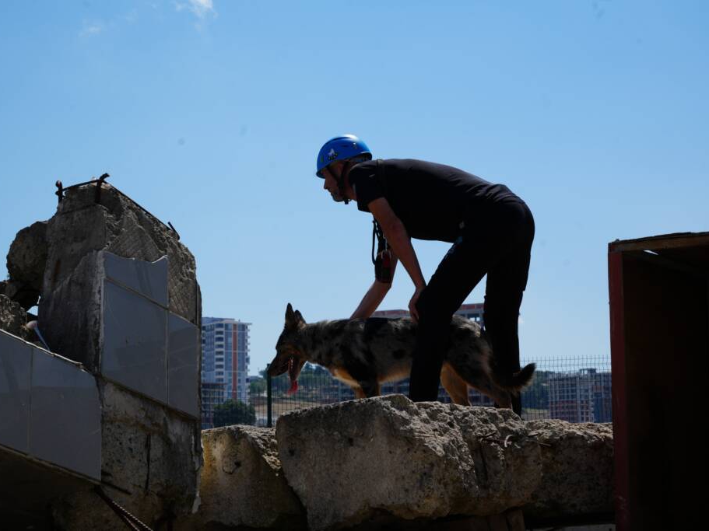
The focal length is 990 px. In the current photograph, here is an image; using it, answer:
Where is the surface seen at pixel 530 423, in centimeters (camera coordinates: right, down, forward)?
(116, 104, 652)

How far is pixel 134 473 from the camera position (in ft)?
17.9

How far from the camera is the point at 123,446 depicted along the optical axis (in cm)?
541

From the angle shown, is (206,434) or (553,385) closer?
(206,434)

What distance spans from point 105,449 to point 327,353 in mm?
3815

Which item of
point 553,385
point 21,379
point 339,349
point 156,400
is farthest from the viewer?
point 553,385

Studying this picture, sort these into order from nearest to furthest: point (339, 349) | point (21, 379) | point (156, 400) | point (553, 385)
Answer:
point (21, 379) → point (156, 400) → point (339, 349) → point (553, 385)

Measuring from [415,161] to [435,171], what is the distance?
17 centimetres

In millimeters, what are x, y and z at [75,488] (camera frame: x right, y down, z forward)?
(-1474, 1178, 5198)

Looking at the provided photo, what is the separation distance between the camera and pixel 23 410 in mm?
4646

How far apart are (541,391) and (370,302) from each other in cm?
1082

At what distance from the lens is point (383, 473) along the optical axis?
17.7ft

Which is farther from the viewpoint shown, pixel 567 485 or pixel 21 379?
pixel 567 485

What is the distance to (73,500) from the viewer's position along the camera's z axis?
5.28 meters

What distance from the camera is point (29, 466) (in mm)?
4744

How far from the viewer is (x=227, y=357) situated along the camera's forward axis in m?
75.7

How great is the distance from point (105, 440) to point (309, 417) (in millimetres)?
1228

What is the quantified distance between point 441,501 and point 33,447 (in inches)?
84.7

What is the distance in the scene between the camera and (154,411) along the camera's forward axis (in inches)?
225

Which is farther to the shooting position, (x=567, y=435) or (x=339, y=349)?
(x=339, y=349)

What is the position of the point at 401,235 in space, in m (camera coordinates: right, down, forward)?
(0.30, -0.19, 6.30)

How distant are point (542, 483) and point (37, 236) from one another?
3.71 meters

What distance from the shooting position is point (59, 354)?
544cm
